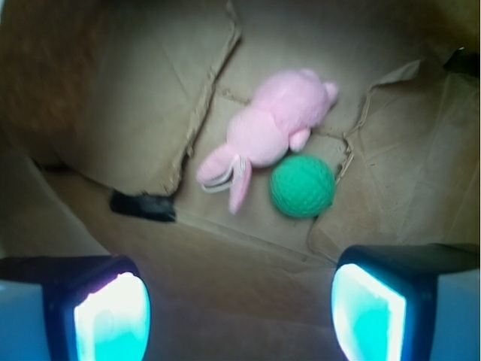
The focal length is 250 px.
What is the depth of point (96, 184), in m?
0.18
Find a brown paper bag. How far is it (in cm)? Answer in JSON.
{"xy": [135, 98], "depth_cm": 17.8}
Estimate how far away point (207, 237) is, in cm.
17.6
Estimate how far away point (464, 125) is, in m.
0.14
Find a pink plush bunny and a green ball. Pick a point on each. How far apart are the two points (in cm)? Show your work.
Pink plush bunny: at (267, 129), depth: about 13.7 cm
Green ball: at (302, 186), depth: about 13.9 cm
Gap across the image: about 3.7 cm
Depth gap = 13.9 - 13.7 = 0.2 cm
Distance = sqrt(gap across the image^2 + depth gap^2) = sqrt(3.7^2 + 0.2^2) = 3.7 cm
